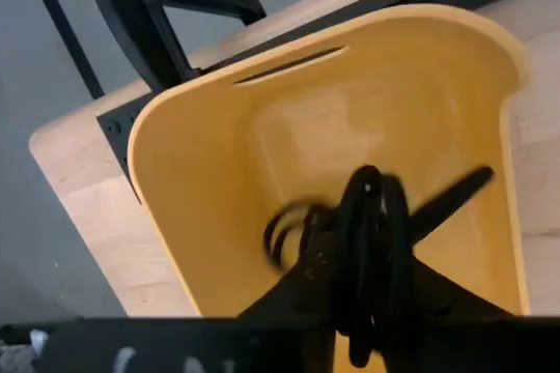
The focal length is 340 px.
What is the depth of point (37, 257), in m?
1.792
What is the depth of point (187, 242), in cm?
16.0
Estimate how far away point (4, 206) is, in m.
1.716
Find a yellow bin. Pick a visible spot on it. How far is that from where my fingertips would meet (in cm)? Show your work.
Where the fingertips would meet: at (350, 248), depth ≈ 11.0 cm
Yellow bin: at (382, 92), depth ≈ 17.1 cm
Forward = object depth - fingertip depth = 17.1 - 11.0 = 6.1 cm
Right of the fingertips ≈ 2.2 cm
Down from the fingertips ≈ -6.9 cm
Total distance = √(forward² + right² + down²) = √(6.1² + 2.2² + (-6.9)²) = 9.5 cm
